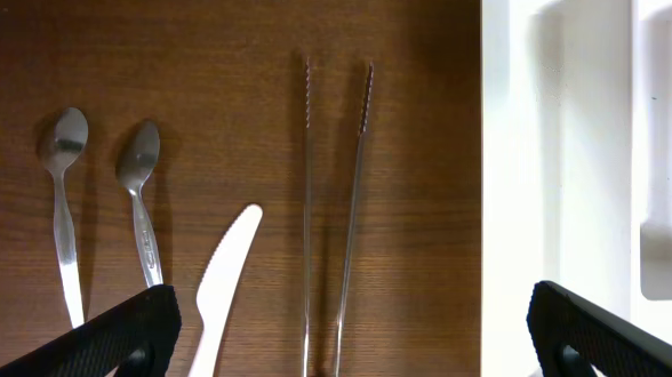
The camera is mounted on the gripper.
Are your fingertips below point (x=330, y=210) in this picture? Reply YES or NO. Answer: YES
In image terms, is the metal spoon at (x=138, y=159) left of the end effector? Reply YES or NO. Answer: YES
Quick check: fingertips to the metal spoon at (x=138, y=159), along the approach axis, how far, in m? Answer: about 0.142 m
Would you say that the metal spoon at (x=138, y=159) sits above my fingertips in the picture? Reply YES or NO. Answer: YES
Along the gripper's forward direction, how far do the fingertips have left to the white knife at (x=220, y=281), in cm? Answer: about 11.1 cm
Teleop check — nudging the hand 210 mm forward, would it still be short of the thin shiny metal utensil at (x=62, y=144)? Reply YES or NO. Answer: NO
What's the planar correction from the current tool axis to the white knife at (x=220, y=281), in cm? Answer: left by 8.7 cm; down by 9.5 cm
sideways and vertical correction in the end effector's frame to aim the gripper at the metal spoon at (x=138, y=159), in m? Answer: left by 0.137 m; down by 0.023 m
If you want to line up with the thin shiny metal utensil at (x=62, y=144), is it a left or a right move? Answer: left
